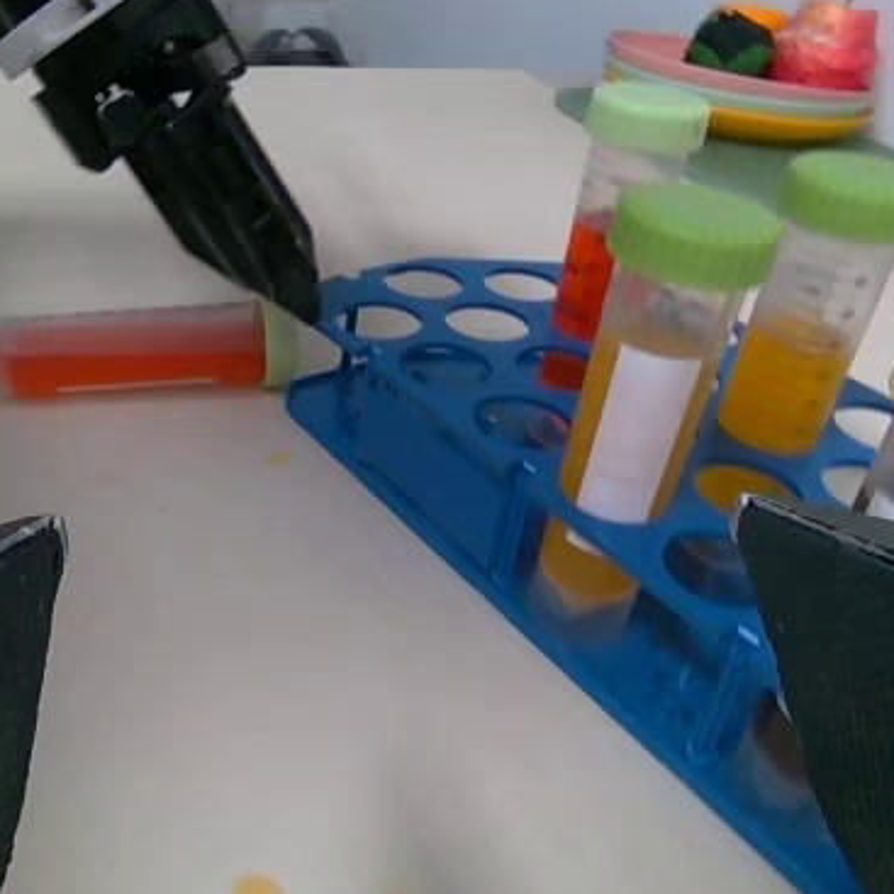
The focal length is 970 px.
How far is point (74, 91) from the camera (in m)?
0.297
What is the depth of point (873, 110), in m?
0.704
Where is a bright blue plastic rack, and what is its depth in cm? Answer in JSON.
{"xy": [444, 422], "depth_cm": 27.1}
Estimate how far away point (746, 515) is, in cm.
9.9
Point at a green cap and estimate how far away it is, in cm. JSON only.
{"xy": [688, 235], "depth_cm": 19.4}
